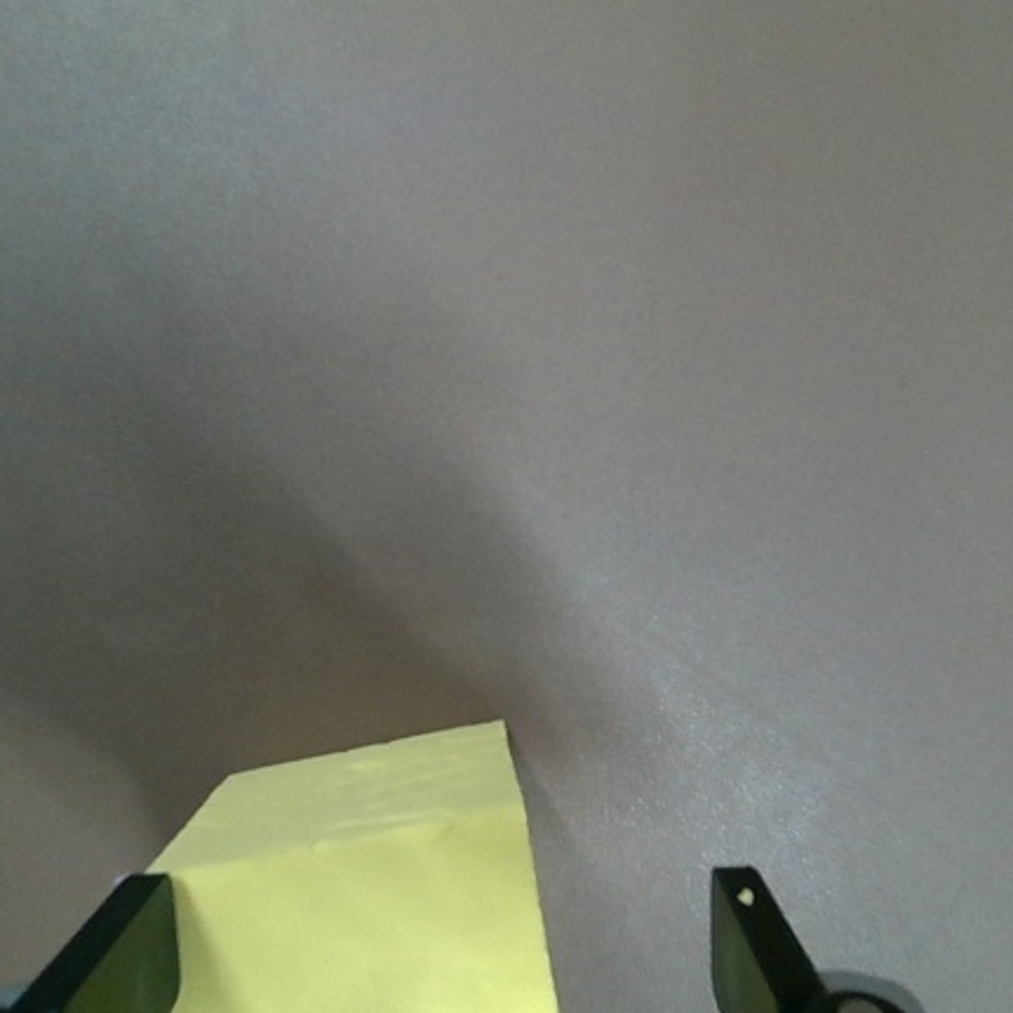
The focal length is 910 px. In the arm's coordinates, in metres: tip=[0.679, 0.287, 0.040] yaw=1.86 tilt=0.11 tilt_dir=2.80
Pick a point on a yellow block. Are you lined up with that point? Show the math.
Yellow block: pixel (363, 941)
Spot straight below the gripper: (446, 882)
Offset right in the image ≈ -0.014 m
Offset up in the image ≈ -0.003 m
Image right, in the arm's axes = (cos(yaw), sin(yaw)) = (cos(1.86), sin(1.86)) = (-0.285, 0.958)
Image up, in the arm's axes = (-sin(yaw), cos(yaw)) = (-0.958, -0.285)
Move = offset right * image right + offset up * image up = -0.014 * (-0.285, 0.958) + (-0.003) * (-0.958, -0.285) = (0.007, -0.013) m
Goal = tip + move = (0.679, 0.287) + (0.007, -0.013) = (0.686, 0.274) m
Length of the move = sqrt(0.007^2 + (-0.013)^2) = 0.015 m
Lined up (within 0.02 m)? 0.015 < 0.02, so yes
